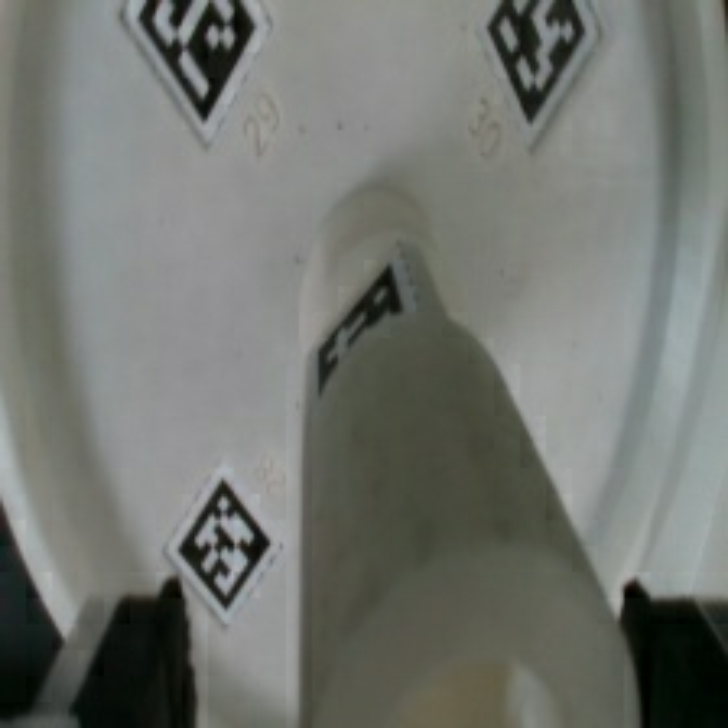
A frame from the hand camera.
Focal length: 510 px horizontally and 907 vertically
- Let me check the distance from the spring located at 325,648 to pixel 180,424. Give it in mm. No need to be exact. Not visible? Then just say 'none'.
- none
- Locate a disc with one point. Not visible? Then just say 'none'.
- 359,196
- At which pixel can you see a post, and how far away, in mm? Not visible? Then just say 'none'.
- 424,489, 62 mm
